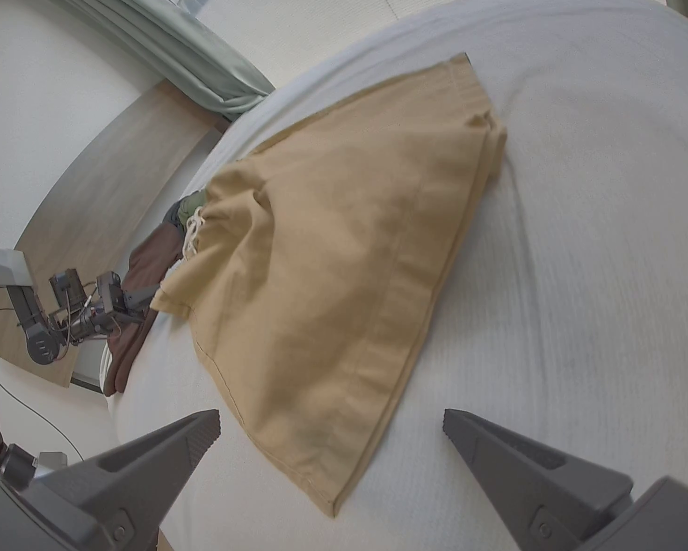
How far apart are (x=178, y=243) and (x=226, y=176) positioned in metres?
0.264

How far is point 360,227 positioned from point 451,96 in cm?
18.9

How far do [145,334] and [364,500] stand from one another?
49.0 cm

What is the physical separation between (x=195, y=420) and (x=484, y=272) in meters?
0.143

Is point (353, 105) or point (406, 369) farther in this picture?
point (353, 105)

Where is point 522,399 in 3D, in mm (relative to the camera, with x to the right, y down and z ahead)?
(73, 49, 78)

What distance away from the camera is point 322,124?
0.276 metres

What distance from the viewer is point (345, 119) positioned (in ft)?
0.850

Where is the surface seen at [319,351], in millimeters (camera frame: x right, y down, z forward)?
(-12, 38, 118)

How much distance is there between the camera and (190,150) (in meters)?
0.985

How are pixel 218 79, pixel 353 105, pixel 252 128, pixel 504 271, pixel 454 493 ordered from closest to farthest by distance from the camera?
pixel 454 493 < pixel 504 271 < pixel 353 105 < pixel 252 128 < pixel 218 79

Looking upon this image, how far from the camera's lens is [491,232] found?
0.121 m

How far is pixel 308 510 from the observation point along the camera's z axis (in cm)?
9.6

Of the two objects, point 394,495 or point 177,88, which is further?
point 177,88

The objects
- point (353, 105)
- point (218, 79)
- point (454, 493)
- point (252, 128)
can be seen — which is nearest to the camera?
point (454, 493)

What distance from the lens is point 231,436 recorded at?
0.150 m

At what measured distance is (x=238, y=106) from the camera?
1.046 meters

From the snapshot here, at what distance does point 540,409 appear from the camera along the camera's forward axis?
0.236 ft

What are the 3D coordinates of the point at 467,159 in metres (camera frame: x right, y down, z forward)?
(0.059, -0.055, 0.103)

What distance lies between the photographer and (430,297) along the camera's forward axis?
10.9 cm

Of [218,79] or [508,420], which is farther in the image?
[218,79]

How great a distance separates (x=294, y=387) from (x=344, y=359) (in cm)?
3.4

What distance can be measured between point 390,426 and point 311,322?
0.208ft
